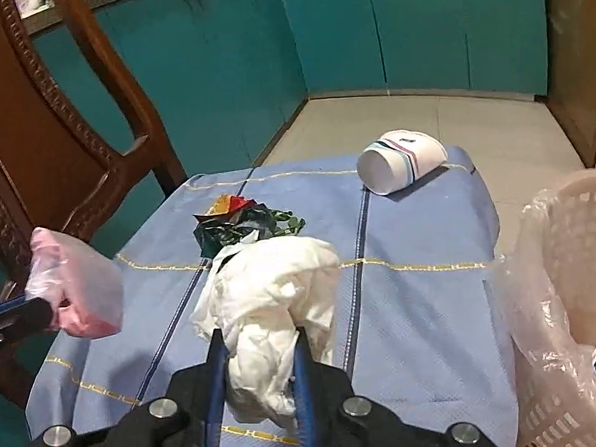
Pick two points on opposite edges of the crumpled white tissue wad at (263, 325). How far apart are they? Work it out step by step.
Physical size: about 6.8 cm
Opposite edges: (241, 422), (285, 235)
Size in pixels = sqrt((285 - 241)^2 + (422 - 235)^2) = 192 px
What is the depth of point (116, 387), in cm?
28.4
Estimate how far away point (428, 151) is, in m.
0.352
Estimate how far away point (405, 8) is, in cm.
124.2
